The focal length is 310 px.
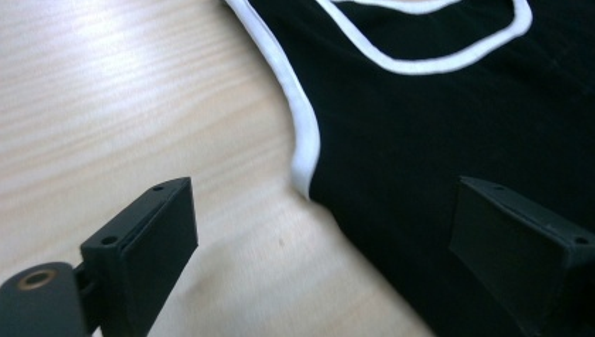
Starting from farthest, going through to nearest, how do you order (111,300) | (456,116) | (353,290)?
(456,116) → (353,290) → (111,300)

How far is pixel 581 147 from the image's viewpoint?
16.8 centimetres

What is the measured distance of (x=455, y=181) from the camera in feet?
0.490

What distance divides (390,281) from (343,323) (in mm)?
25

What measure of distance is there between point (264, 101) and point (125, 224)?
11.3 cm

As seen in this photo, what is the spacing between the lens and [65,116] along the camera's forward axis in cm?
14.9

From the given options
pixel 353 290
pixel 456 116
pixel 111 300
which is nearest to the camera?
pixel 111 300

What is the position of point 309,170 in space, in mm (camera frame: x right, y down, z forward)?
(5, 1, 139)

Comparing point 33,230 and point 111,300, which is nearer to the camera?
point 111,300

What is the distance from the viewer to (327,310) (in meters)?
0.115

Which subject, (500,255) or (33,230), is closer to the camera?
(500,255)

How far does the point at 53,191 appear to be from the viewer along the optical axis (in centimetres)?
12.9

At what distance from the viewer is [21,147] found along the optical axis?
5.45 inches

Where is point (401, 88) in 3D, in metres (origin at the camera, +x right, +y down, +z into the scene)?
(0.060, -0.046, 0.178)

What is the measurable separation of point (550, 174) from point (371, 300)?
11.9 centimetres

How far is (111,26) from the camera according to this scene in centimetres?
18.9

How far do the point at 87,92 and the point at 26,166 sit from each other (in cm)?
4.7

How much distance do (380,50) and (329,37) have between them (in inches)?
1.30

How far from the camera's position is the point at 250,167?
14.4cm

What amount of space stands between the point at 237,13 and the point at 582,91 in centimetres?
22.2

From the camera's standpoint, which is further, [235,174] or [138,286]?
[235,174]

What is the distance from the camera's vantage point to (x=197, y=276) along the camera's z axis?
0.383 feet

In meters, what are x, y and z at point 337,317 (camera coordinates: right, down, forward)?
(0.015, 0.056, 0.114)
